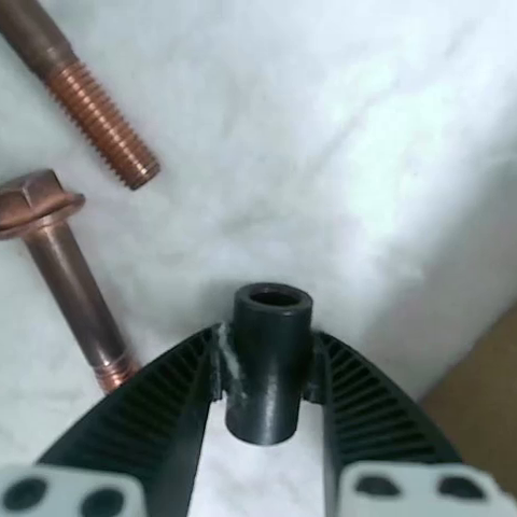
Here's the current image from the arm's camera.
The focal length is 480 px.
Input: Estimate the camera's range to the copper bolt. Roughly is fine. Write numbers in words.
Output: Twelve centimetres.
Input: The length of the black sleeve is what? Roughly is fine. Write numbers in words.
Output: Four centimetres.
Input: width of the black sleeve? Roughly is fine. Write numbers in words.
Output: Three centimetres.
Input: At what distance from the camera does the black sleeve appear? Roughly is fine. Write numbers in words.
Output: Twelve centimetres.
